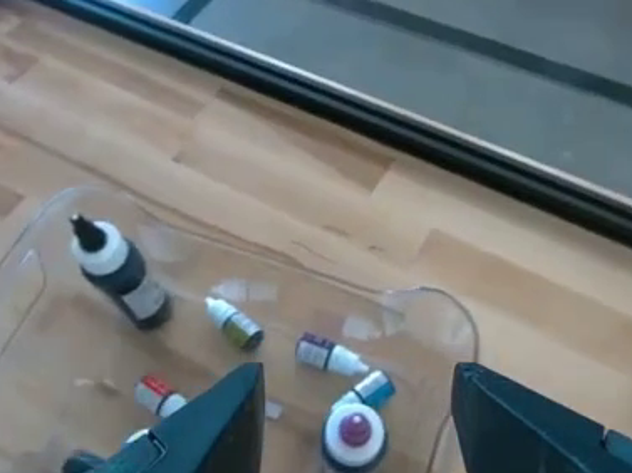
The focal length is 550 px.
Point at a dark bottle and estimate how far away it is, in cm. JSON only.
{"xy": [108, 254], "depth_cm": 30.8}
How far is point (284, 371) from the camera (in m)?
0.375
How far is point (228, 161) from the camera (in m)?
0.455
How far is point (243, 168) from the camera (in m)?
0.452
